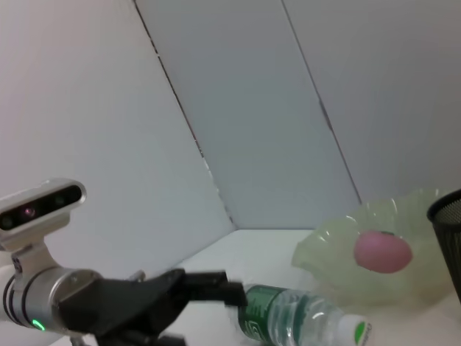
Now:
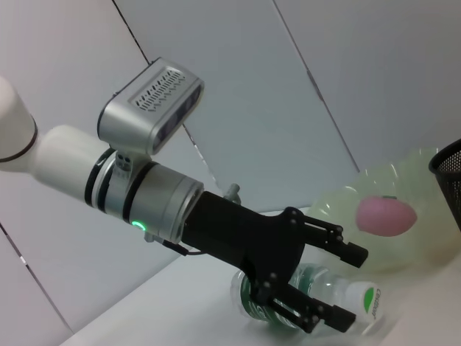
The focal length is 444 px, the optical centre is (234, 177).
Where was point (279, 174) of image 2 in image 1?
[283, 195]
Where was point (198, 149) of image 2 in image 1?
[206, 162]
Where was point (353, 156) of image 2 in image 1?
[356, 187]
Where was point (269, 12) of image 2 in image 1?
[288, 43]
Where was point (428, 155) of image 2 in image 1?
[428, 195]
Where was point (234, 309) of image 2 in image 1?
[231, 327]
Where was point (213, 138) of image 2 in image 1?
[222, 153]
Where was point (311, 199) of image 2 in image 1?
[314, 223]
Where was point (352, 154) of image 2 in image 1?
[355, 185]
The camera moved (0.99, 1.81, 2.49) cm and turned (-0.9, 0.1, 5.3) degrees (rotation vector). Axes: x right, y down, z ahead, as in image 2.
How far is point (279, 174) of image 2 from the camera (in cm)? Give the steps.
Same point in image 1: (283, 195)
Lens distortion: small
With the camera's turn undone = (283, 195) rotated by (0.9, -0.1, -5.3) degrees = (283, 183)
Disparity in y = 183 - 174 = 9 px, too small to triangulate
Depth by eye ≈ 81.6 cm
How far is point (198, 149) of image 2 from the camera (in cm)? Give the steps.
Same point in image 1: (206, 162)
Lens distortion: small
With the camera's turn undone = (206, 162) rotated by (0.9, -0.1, -5.3) degrees = (204, 158)
Disparity in y = 158 - 149 = 9 px, too small to triangulate
Depth by eye ≈ 98.8 cm
